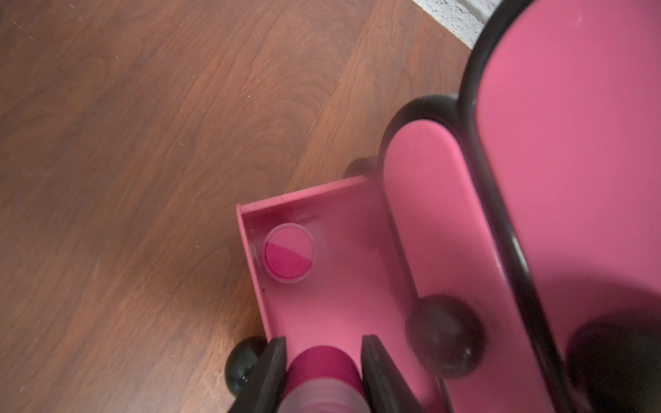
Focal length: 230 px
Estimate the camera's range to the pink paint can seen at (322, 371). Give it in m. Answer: 0.074 metres.
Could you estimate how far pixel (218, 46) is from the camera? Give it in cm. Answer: 19.6 centimetres.
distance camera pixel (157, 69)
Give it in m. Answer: 0.176 metres.
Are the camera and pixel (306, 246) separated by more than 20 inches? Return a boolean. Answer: False
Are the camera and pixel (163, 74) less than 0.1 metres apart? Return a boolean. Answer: False
